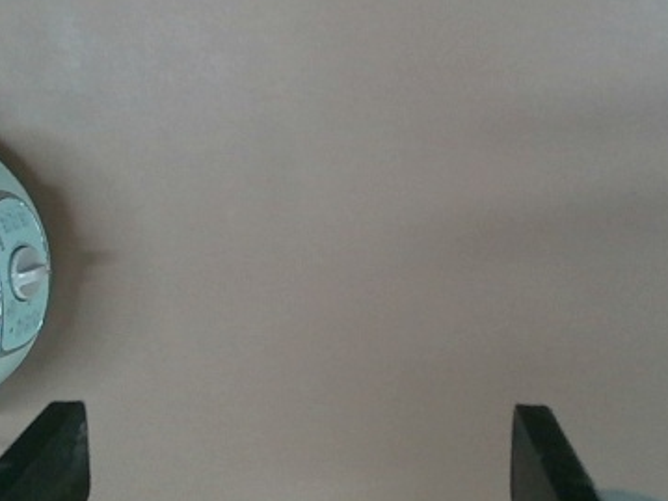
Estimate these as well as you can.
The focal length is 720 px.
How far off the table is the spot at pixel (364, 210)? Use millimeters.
0 mm.
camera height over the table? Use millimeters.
605 mm.
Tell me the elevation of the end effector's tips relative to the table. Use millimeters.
449 mm.
